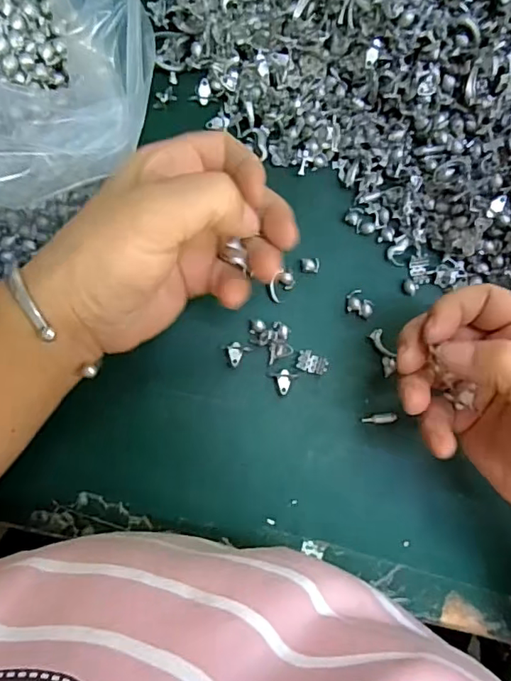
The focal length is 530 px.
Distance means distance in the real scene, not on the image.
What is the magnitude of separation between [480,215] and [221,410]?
0.18 m

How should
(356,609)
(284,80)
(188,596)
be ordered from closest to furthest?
(188,596)
(356,609)
(284,80)

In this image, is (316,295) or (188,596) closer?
(188,596)

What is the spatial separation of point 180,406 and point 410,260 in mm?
160

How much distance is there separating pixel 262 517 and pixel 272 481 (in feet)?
0.07

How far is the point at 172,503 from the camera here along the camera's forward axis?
29.2 centimetres

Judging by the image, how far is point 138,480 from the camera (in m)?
0.29

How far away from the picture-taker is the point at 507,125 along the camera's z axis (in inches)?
11.14

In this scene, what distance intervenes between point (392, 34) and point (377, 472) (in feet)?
0.77

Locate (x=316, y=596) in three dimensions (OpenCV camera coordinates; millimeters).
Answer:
(26, 111, 231)

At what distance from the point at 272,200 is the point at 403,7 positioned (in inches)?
4.75

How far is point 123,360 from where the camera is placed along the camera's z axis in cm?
29.3

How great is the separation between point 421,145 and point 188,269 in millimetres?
155

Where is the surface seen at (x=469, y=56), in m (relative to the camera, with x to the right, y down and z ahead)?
(0.111, -0.147, 0.275)

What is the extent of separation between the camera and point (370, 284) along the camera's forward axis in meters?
0.32

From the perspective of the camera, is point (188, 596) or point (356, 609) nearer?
point (188, 596)

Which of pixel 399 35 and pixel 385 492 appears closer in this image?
pixel 399 35

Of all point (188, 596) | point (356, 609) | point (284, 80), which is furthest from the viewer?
point (284, 80)

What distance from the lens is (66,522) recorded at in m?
0.28

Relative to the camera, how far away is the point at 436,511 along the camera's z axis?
1.003 ft

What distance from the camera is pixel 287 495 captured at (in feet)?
0.98

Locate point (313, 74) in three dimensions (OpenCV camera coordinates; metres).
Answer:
(0.031, -0.144, 0.287)

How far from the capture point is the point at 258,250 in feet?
0.80
